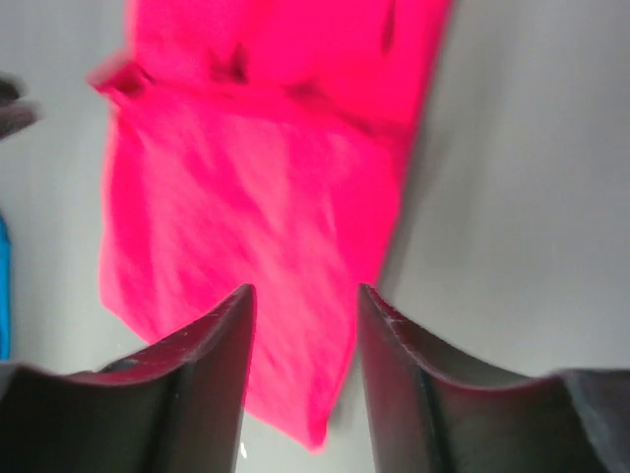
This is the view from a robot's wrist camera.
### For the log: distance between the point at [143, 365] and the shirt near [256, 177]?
0.143 meters

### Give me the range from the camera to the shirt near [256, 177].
0.204 meters

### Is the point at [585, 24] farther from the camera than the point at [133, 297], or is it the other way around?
the point at [133, 297]

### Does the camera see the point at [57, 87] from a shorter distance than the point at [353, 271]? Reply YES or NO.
NO

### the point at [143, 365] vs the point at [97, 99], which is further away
the point at [97, 99]

